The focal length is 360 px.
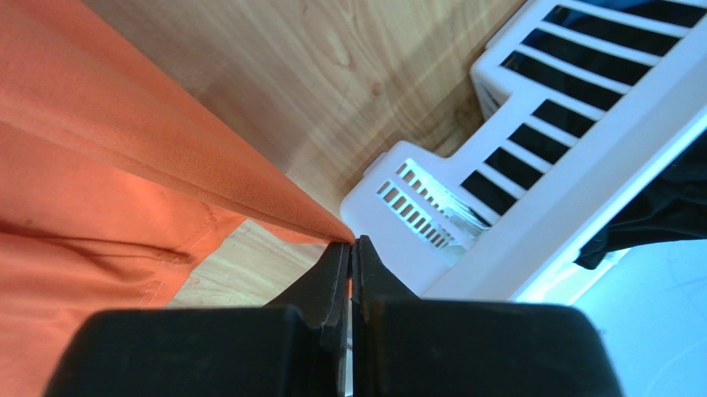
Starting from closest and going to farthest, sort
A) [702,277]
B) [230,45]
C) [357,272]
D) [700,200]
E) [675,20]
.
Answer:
[357,272] → [230,45] → [675,20] → [700,200] → [702,277]

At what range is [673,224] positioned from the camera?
9.75 inches

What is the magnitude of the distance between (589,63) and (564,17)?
44 millimetres

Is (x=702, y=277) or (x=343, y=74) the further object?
(x=702, y=277)

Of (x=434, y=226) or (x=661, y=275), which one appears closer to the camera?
(x=434, y=226)

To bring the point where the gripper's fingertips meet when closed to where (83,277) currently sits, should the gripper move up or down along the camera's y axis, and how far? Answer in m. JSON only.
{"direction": "down", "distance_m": 0.027}

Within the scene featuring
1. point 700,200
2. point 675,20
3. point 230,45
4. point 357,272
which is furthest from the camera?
point 700,200

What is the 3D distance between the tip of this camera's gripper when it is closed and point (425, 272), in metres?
0.079

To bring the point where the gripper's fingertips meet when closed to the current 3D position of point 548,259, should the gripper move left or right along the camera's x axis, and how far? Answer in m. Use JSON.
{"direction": "right", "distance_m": 0.094}

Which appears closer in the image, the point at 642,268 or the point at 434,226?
the point at 434,226

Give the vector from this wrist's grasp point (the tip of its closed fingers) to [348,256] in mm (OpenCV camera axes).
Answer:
(1, 2, -36)

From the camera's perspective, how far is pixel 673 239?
0.259 meters

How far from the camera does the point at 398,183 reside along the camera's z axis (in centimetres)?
24.1

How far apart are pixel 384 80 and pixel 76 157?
17.8 centimetres

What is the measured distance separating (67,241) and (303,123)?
0.467 ft

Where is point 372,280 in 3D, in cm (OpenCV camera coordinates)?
(0.6, 2.1, 9.1)

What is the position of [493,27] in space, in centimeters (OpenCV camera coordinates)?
(10.9, -12.8, 26.6)

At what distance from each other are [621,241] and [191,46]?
0.326m

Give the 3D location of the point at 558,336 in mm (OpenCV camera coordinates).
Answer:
(19, 13, 32)

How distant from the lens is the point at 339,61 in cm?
21.0

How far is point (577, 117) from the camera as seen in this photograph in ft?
0.654

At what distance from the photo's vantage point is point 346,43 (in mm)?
205

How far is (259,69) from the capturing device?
7.32 inches

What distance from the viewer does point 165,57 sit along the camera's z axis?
159mm

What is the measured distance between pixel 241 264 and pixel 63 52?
6.91 inches

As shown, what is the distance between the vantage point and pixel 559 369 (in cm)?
3.0

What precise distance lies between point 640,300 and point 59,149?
20.82 inches
